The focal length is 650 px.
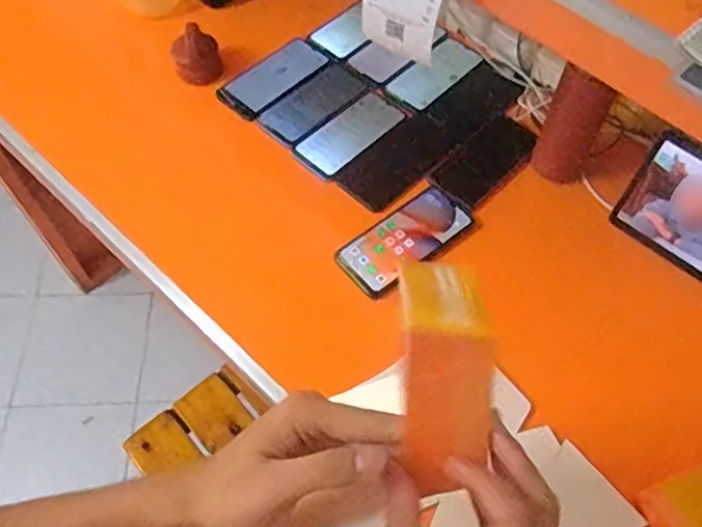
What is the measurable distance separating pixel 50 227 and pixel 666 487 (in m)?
1.365

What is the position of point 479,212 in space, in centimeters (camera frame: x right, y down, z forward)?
(15.9, -6.4, 79.7)

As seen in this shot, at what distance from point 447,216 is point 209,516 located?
0.530 metres

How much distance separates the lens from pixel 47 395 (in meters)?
1.520

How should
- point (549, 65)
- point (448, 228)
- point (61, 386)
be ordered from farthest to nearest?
point (61, 386) → point (549, 65) → point (448, 228)

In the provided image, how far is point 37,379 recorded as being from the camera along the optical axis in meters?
1.545

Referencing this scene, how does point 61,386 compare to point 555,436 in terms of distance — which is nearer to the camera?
point 555,436

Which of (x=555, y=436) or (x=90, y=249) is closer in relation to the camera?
(x=555, y=436)

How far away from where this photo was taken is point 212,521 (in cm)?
33.7

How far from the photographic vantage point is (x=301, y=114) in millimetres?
880

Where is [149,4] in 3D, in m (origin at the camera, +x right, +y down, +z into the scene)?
(-0.315, -0.405, 1.028)

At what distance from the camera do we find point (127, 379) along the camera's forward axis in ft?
5.047

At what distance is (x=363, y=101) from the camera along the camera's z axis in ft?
2.941

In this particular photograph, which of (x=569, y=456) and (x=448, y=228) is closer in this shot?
(x=569, y=456)

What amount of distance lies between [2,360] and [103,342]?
235 mm

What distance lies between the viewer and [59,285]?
163.5cm

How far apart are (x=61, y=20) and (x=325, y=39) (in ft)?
1.693

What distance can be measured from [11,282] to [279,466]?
5.055 feet

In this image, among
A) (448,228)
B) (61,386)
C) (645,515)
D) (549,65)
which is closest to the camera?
(645,515)

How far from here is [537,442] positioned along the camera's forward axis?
66.1 cm

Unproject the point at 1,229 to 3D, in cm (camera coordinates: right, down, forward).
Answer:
(-88.7, -8.6, 169.2)

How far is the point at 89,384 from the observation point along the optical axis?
1540 millimetres

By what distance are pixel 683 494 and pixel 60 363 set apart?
4.486 feet
